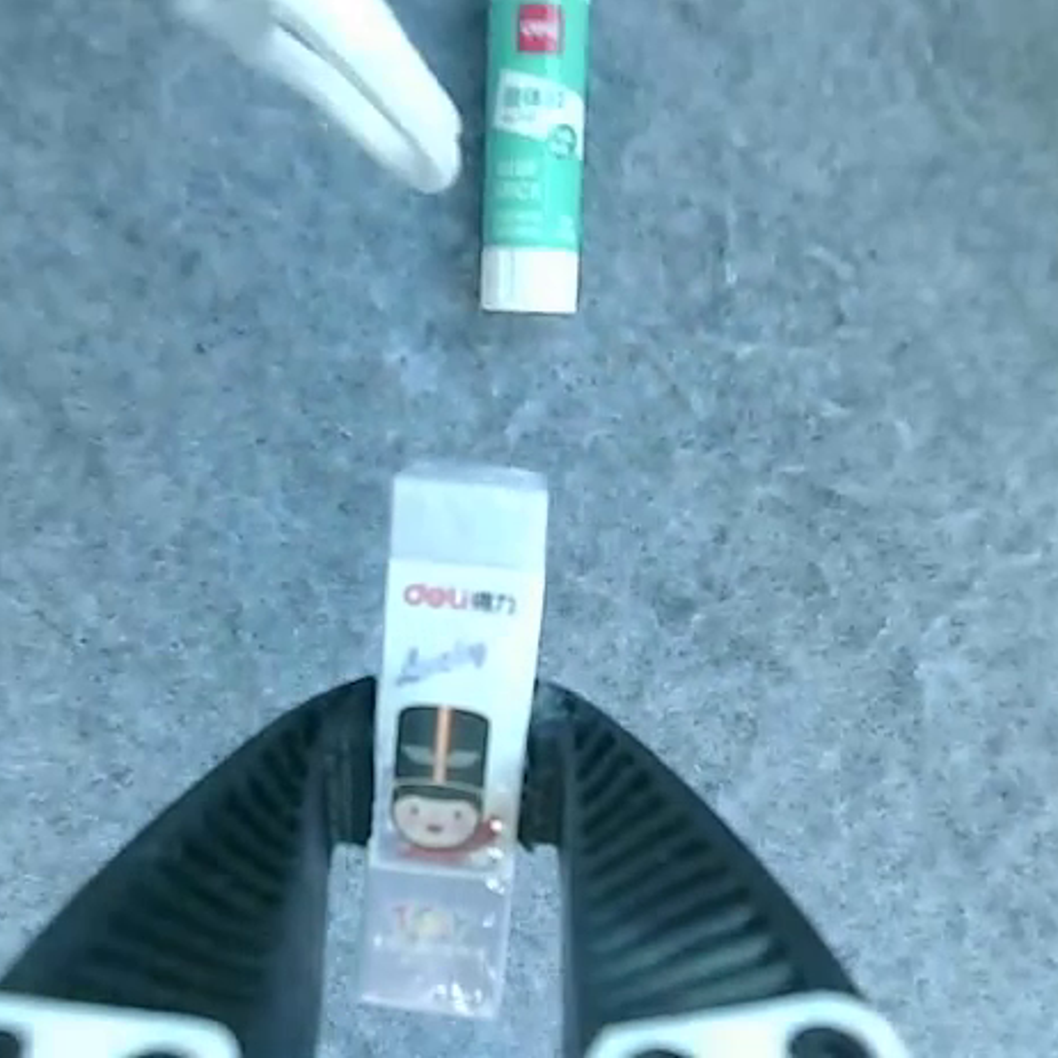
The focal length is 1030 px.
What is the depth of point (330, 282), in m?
0.224
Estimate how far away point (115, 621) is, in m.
0.236
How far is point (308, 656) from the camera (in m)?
0.239
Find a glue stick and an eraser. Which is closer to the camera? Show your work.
Glue stick: at (537, 145), depth ≈ 20.6 cm
Eraser: at (468, 580), depth ≈ 11.6 cm
Compare the depths: 11.6 < 20.6
Answer: eraser
